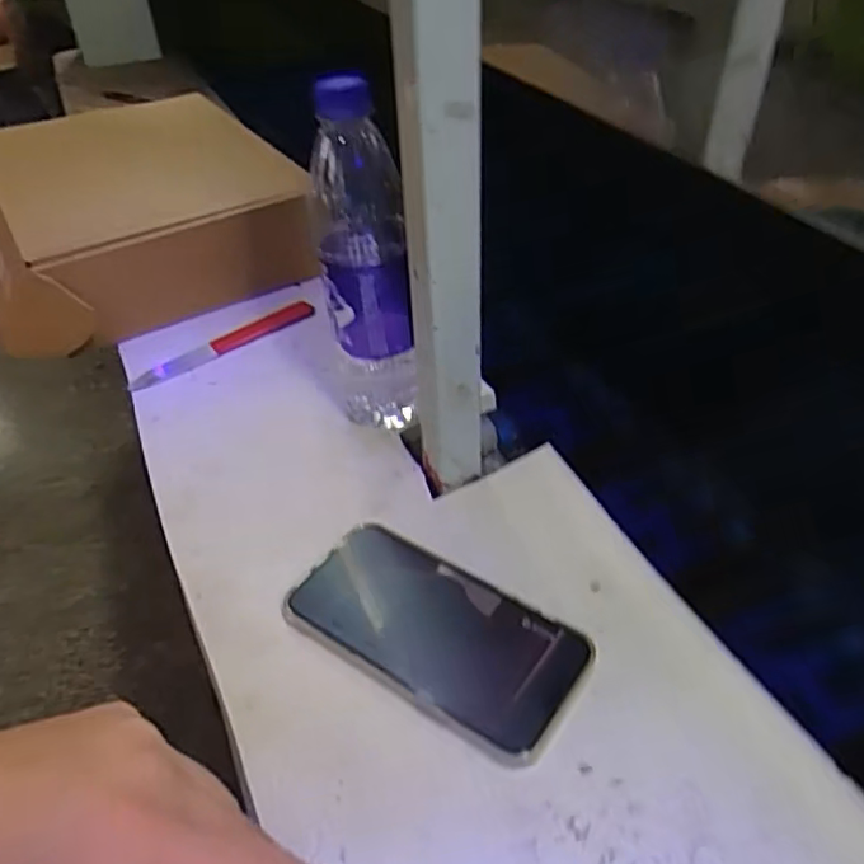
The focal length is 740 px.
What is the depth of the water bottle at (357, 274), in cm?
49.0
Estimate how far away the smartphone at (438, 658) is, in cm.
40.5
